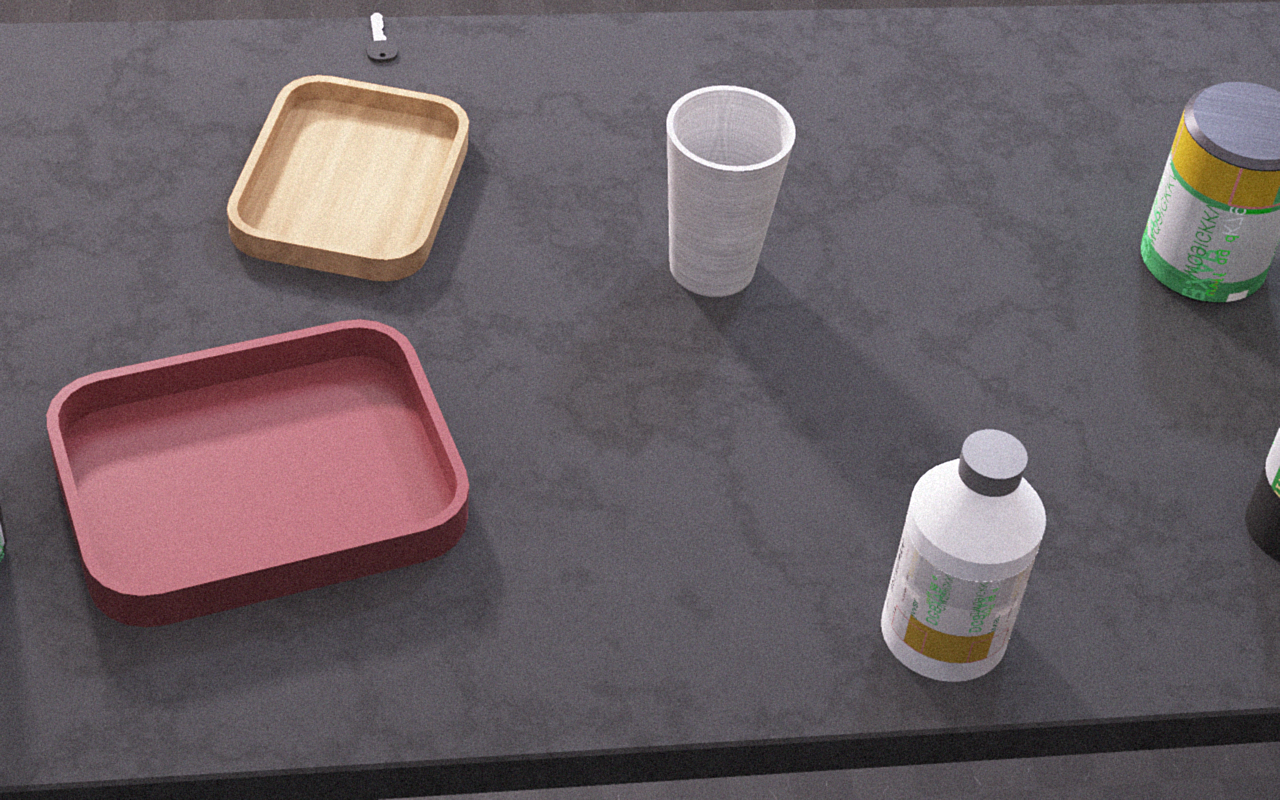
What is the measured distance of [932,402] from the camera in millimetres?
1252

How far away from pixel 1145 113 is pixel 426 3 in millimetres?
1649

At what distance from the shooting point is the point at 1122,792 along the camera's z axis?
2197 millimetres

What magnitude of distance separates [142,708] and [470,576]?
0.570ft

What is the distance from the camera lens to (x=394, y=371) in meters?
1.233

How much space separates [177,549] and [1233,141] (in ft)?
1.986

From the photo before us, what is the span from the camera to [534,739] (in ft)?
3.553

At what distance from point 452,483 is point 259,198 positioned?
249 millimetres

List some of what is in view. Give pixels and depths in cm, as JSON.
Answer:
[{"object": "can", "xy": [1219, 196], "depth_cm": 126.2}, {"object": "tray", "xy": [349, 178], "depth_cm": 133.4}]

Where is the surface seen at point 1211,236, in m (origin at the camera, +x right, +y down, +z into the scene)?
(0.320, -0.092, 1.282)

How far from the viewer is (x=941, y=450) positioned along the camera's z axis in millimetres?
1228

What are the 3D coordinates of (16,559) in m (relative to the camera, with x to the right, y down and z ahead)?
(-0.308, 0.079, 1.132)

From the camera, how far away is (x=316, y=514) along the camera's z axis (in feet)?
3.812

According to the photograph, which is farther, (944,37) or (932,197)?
(944,37)

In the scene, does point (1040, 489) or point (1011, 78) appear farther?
point (1011, 78)

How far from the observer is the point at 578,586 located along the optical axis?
1.147m

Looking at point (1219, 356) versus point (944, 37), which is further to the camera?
point (944, 37)

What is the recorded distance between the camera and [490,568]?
3.775 ft
